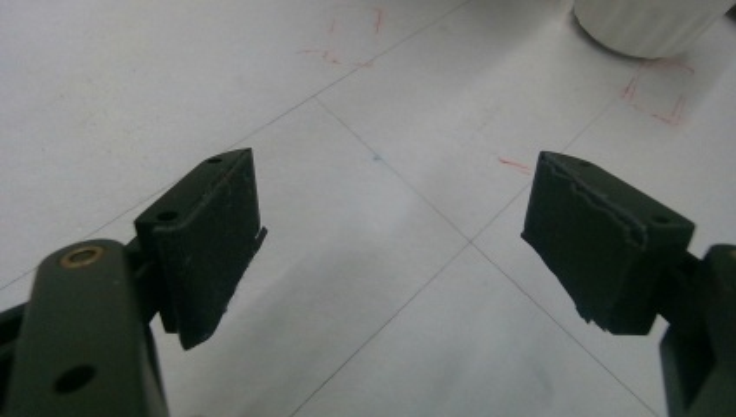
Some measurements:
So how far away from us is the white tabletop at pixel (174, 86) in this picture? -> 16.6 cm
Tell me: the point at (82, 40) or the point at (653, 294), which is nearer the camera? -> the point at (653, 294)
Distance, the white tabletop at pixel (174, 86) to the point at (653, 294)? -> 18.4 cm
What is the distance between the camera and the point at (306, 28)? -> 18.9 cm
I'd like to know the distance between the point at (257, 112) and the point at (82, 40). -> 9.5 cm
